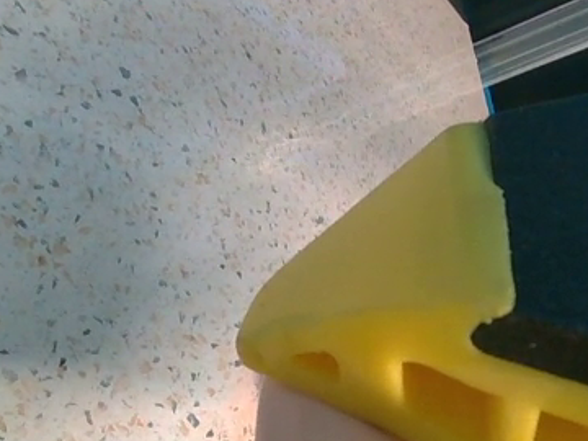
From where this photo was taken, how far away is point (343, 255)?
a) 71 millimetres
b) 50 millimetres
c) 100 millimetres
a) 71 millimetres
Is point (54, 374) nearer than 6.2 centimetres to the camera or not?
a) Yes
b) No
b) No
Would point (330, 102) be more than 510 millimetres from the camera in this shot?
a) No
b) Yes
a) No
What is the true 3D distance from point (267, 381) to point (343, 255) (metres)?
0.020 metres.
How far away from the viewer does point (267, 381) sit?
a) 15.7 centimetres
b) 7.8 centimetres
b) 7.8 centimetres
